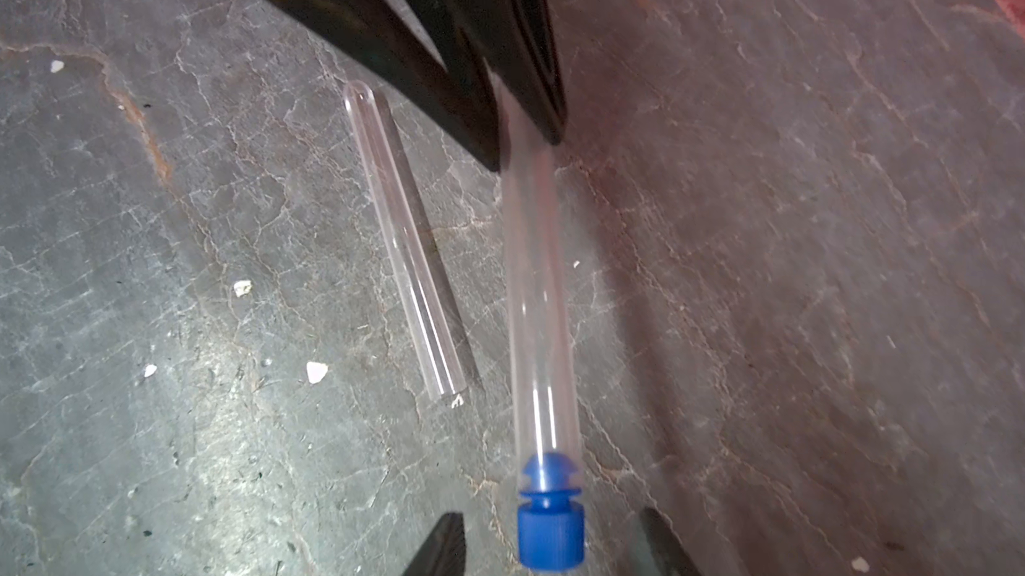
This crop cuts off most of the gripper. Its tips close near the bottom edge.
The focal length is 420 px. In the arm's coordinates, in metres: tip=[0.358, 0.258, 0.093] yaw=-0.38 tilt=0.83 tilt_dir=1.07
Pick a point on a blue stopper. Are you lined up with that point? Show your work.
Blue stopper: pixel (548, 534)
Where the gripper would land, going straight down: (546, 543)
Error right in the image ≈ -0.001 m
Error up in the image ≈ 0.003 m
Image right, in the arm's axes = (cos(yaw), sin(yaw)) = (cos(-0.38), sin(-0.38)) = (0.929, -0.371)
Image up, in the arm's axes = (-sin(yaw), cos(yaw)) = (0.371, 0.929)
Move = error right × image right + error up × image up = -0.001 × (0.929, -0.371) + 0.003 × (0.371, 0.929) = (0.000, 0.003) m
Target = tip + move = (0.358, 0.258) + (0.000, 0.003) = (0.358, 0.261) m
Distance to move = √(0.000² + 0.003²) = 0.003 m
Lined up (within 0.02 m)? 0.003 < 0.02, so yes
